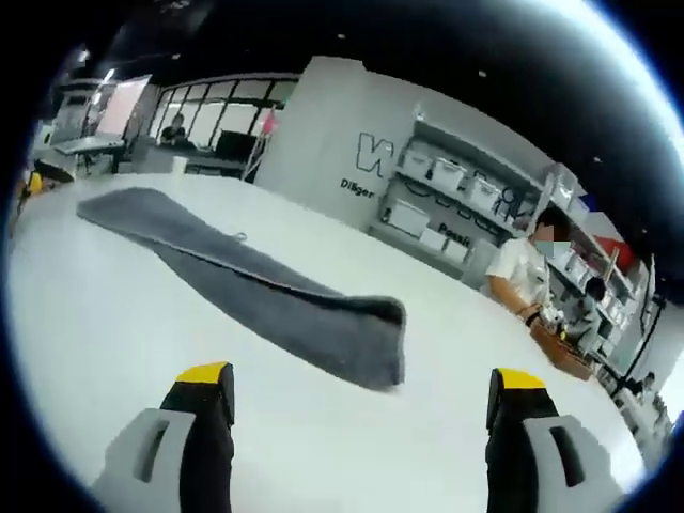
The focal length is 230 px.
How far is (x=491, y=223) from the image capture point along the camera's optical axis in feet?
7.670

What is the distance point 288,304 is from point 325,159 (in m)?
2.698

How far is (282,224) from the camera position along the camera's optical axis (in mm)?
630

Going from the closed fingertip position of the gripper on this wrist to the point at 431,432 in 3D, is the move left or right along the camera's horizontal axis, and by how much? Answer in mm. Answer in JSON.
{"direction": "right", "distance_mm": 71}

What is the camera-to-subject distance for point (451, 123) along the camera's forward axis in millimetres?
2167

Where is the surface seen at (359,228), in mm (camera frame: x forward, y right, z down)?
(2730, 69, -462)

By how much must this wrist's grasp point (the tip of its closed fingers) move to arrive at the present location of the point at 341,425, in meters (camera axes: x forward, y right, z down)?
(0.036, -0.022, 0.086)

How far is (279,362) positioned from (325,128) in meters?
2.899

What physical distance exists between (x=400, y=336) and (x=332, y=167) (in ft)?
8.738

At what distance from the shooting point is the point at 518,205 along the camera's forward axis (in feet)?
7.119

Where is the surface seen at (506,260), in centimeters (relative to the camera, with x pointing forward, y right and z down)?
(102.1, 81.8, -3.2)

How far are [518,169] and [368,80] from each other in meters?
2.128

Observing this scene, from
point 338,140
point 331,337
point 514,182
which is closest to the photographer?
point 331,337

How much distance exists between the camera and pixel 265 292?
0.952 ft

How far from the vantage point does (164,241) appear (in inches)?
10.54

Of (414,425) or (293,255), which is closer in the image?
(414,425)

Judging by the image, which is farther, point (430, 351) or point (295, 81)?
point (295, 81)

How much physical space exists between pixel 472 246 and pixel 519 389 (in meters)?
2.762

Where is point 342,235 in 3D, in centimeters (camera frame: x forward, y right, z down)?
(80.8, -4.1, -10.9)

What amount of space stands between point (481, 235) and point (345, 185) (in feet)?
5.790

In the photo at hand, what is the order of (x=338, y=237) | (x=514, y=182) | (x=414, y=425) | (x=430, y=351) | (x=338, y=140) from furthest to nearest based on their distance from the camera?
1. (x=338, y=140)
2. (x=514, y=182)
3. (x=338, y=237)
4. (x=430, y=351)
5. (x=414, y=425)

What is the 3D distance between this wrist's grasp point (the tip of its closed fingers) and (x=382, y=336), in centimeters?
18.3

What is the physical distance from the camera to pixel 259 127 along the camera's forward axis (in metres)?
3.150

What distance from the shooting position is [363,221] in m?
2.699

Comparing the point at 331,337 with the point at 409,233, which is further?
the point at 409,233

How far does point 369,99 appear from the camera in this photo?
2.285m

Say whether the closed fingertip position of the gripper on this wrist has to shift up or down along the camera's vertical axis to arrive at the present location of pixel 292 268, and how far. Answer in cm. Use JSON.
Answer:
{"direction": "up", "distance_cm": 5.0}
